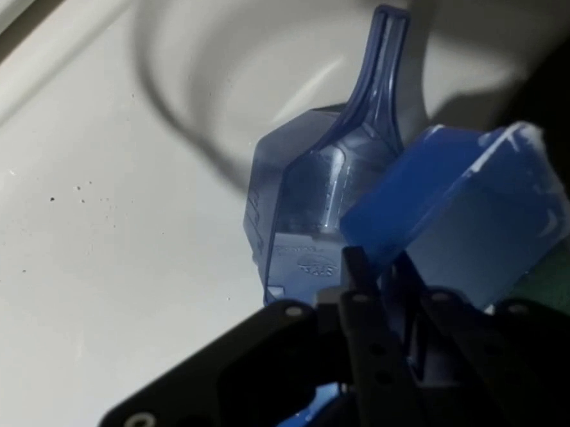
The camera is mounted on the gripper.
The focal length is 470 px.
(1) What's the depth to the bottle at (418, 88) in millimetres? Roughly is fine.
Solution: I can't find the bottle in this picture.
(2) Do you have the held scoop in sight? Return a boolean.
Solution: True
